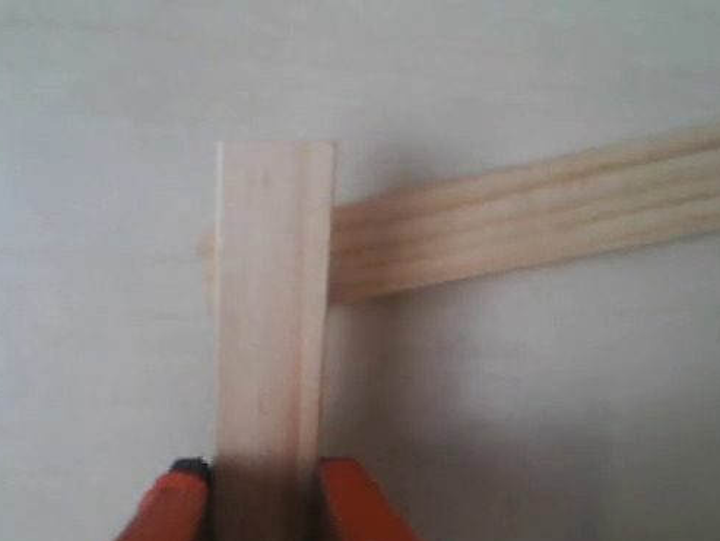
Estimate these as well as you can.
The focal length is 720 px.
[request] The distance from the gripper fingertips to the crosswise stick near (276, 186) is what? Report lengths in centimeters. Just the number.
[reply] 5.4
